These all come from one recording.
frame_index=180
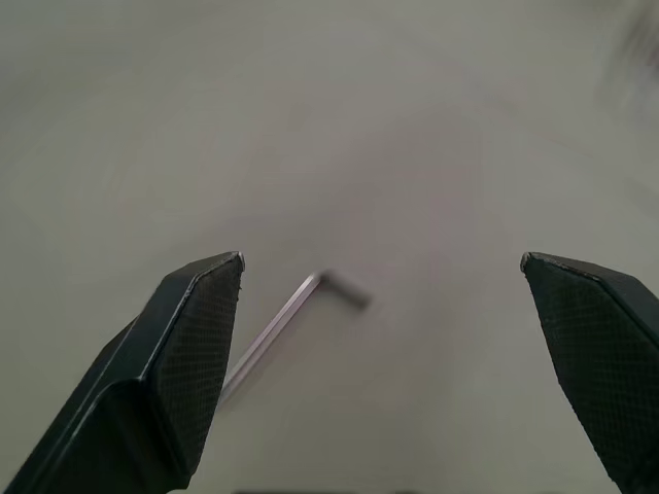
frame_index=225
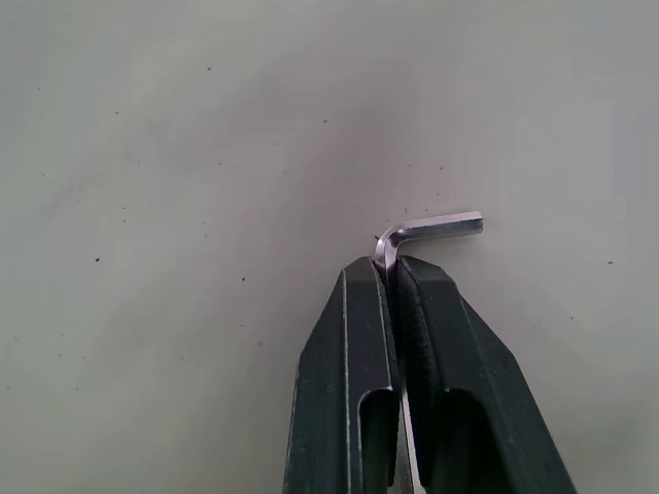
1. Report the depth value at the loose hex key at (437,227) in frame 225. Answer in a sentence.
The camera depth at the loose hex key at (437,227) in frame 225 is 10.4 centimetres.
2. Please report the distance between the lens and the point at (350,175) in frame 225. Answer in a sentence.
The image puts the point at (350,175) in frame 225 at a depth of 10.9 centimetres.
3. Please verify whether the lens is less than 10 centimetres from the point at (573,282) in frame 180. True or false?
true
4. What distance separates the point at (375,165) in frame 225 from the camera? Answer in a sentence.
Looking through the camera, the point at (375,165) in frame 225 is about 11.0 centimetres away.
